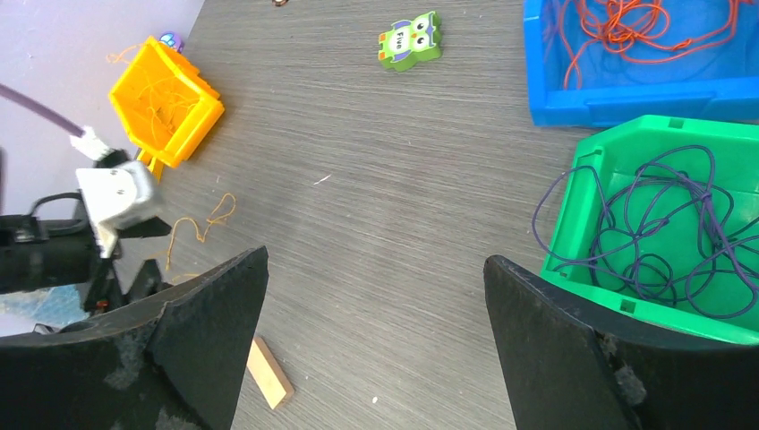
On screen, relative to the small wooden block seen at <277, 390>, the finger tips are higher.
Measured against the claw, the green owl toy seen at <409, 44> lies right.
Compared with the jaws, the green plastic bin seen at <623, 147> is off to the right.
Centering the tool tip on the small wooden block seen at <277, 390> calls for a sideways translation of 10.2 cm left.
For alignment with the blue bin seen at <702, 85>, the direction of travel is right.
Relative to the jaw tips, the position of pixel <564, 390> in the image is lower.
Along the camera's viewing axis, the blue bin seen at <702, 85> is 24.9 cm out.
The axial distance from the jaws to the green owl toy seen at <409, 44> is 32.9 cm.
